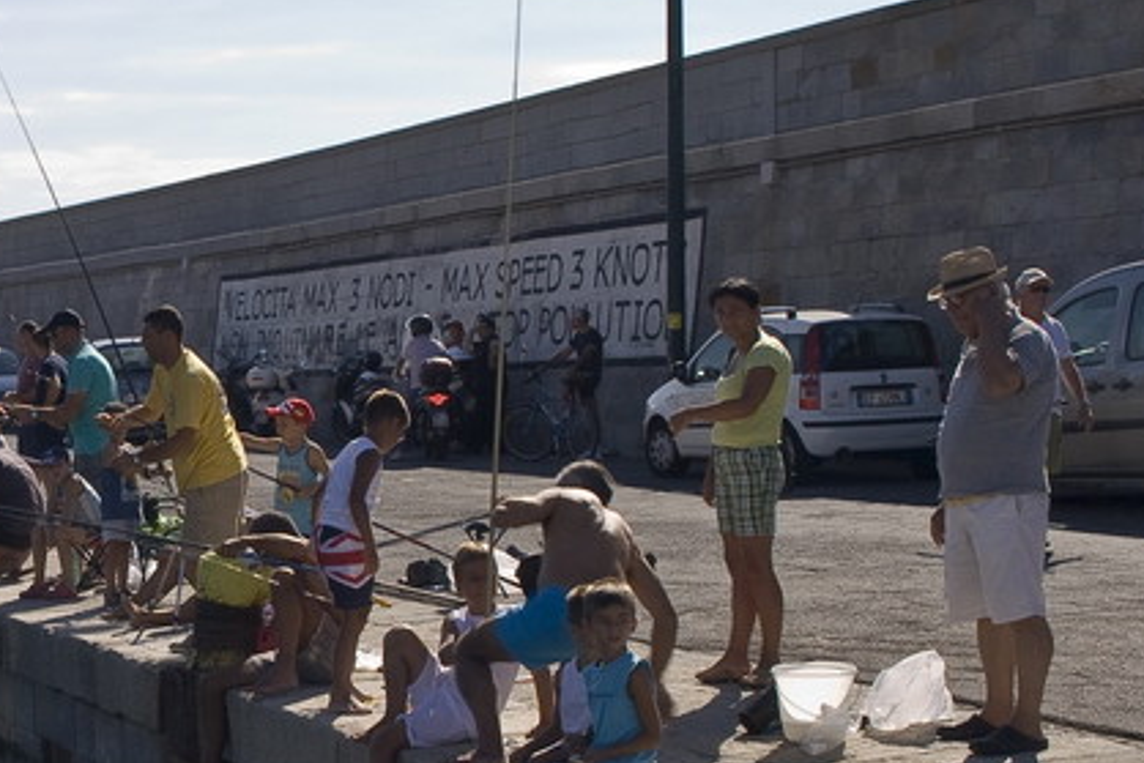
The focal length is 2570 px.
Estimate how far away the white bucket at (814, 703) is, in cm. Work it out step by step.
Endpoints: (814, 661), (814, 741)
Physical size ≈ 24.9 cm
Apparent size = 741 - 661 = 80 px
Depth = focal length * physical size / apparent size = 2570 * 24.9 / 80 = 799.9 cm
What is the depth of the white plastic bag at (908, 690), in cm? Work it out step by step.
Endpoints: (919, 651), (919, 743)
Physical size ≈ 28.8 cm
Apparent size = 743 - 651 = 92 px
Depth = focal length * physical size / apparent size = 2570 * 28.8 / 92 = 804.5 cm
